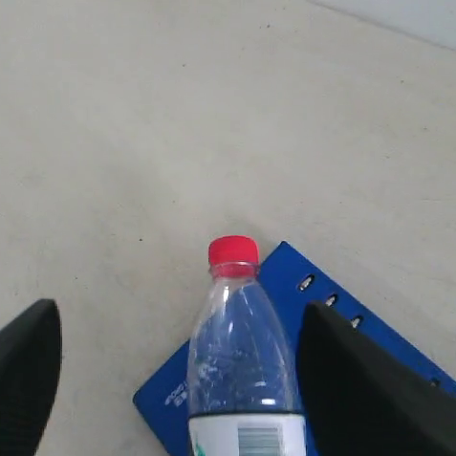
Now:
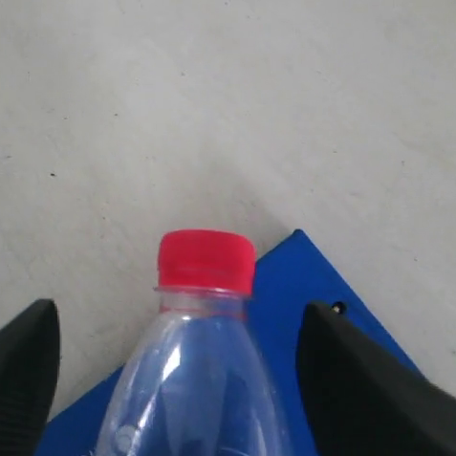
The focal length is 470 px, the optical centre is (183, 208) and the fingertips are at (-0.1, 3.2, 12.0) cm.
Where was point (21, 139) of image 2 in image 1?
[119, 223]
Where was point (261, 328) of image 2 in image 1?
[270, 294]
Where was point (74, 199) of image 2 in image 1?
[155, 251]
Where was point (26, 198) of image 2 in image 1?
[127, 255]
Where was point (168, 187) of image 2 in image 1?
[208, 234]
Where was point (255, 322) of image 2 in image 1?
[266, 287]
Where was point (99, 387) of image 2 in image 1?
[180, 350]
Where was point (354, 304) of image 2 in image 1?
[320, 275]
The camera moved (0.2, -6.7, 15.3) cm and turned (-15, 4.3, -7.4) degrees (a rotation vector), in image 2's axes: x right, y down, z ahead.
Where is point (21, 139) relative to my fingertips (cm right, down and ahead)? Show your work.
Match in image 1: (119, 223)
Lens distortion: small
Without the rotation = (119, 223) rotated by (15, -4.3, 7.4) degrees = (87, 86)
Parallax in x = 87 − 21 = 66 px
Pixels from centre = 87 − 183 = -96 px
Depth = (focal length × move right − pixels from centre × move ahead) / parallax = (470 × 0.2 − (-96) × 15.3) / 66 = (94 − (-1468.8)) / 66 = 1562.8 / 66 = 23.7 cm
Right of the camera = (x − centre x) × depth / focal length = (21 − 183) × 23.7 / 470 = -8.2 cm
Down from the camera = (y − centre y) × depth / focal length = (139 − 208) × 23.7 / 470 = -3.5 cm
Offset = (right, down, depth) − fingertips = (-8.2, -3.5, 23.7) − (-0.1, 3.2, 12.0) = (-8.1, -6.7, 11.7) cm
If I closed now, would that point be between the fingertips? no
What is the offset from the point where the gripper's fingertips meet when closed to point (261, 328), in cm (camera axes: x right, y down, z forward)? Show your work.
Match in image 1: (270, 294)
Lens distortion: small
Without the rotation = (270, 294) rotated by (15, -4.3, 7.4) degrees = (229, 178)
Parallax in y = 178 − 328 = -150 px
Pixels from centre = 178 − 208 = -30 px
Depth = (focal length × move down − pixels from centre × move ahead) / parallax = (470 × (-6.7) − (-30) × 15.3) / (-150) = (-3149 − (-459)) / (-150) = -2690 / (-150) = 17.9 cm
Right of the camera = (x − centre x) × depth / focal length = (261 − 183) × 17.9 / 470 = 3.0 cm
Down from the camera = (y − centre y) × depth / focal length = (328 − 208) × 17.9 / 470 = 4.6 cm
Offset = (right, down, depth) − fingertips = (3.0, 4.6, 17.9) − (-0.1, 3.2, 12.0) = (3.1, 1.4, 5.9) cm
If I closed now, would that point be between the fingertips? no
